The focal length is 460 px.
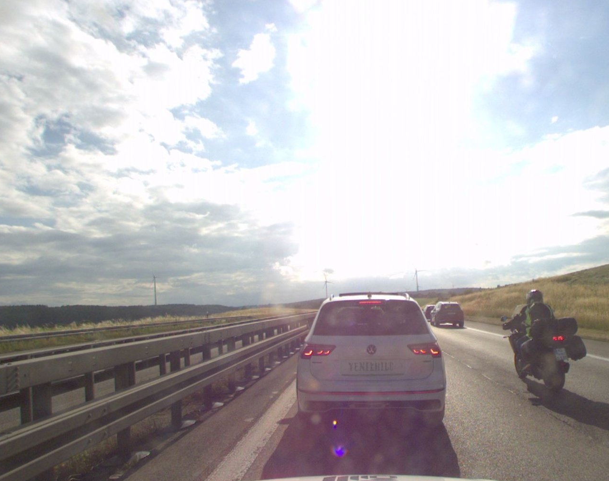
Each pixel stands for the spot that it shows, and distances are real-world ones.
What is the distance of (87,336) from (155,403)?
84.9 feet

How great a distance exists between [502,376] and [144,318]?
107 feet

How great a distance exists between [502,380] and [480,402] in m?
2.18

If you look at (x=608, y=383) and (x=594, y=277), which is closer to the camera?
(x=608, y=383)

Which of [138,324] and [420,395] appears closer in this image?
[420,395]

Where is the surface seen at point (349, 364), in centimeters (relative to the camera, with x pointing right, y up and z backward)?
(51, -137, -501)

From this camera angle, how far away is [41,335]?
24.5 m

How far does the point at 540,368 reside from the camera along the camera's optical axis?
282 inches

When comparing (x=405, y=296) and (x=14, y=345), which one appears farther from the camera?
(x=14, y=345)

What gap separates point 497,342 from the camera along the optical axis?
16595mm

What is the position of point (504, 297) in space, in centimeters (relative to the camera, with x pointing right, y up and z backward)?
(2714, -748, -5940)

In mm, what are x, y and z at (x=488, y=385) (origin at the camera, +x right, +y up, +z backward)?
(3360, -2584, -7843)

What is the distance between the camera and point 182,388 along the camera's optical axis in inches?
220

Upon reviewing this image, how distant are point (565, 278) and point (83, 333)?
71410mm

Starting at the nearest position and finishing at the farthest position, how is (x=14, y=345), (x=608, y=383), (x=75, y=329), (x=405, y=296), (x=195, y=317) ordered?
(x=405, y=296) < (x=608, y=383) < (x=14, y=345) < (x=75, y=329) < (x=195, y=317)

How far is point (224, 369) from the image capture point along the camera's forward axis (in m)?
7.20

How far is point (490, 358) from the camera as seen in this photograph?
37.9 ft

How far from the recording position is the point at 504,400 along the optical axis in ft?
21.4

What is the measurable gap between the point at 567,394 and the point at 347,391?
3940mm

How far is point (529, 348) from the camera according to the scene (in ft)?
24.2

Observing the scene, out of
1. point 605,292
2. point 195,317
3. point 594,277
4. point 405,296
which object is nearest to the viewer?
point 405,296

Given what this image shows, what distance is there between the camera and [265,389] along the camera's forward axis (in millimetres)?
8307

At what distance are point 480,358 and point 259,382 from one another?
6.04m
